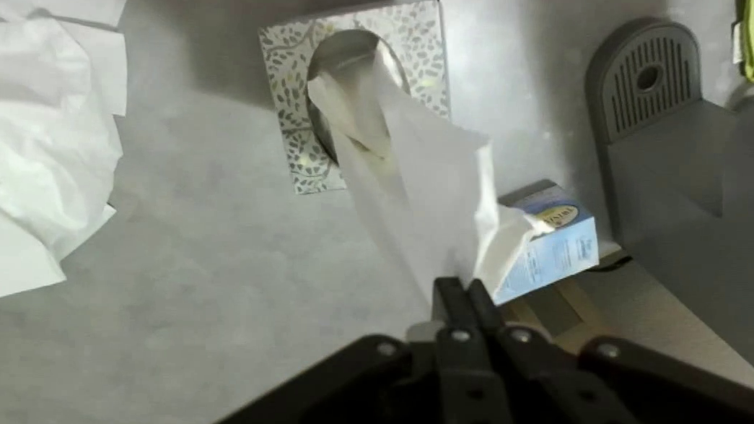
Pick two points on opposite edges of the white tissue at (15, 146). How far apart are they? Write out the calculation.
Real size ≈ 22.1 cm
Edges: (15, 22), (15, 292)
Size in pixels = 292 - 22 = 270 px
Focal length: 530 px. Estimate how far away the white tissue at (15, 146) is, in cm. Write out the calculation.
Distance from the camera = focal length × real size / size in pixels = 530 × 22.1 / 270 = 43.4 cm
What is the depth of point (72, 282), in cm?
58.5
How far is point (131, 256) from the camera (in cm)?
57.9
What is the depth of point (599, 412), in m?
0.09
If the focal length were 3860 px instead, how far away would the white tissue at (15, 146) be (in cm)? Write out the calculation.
Distance from the camera = focal length × real size / size in pixels = 3860 × 22.1 / 270 = 315.9 cm
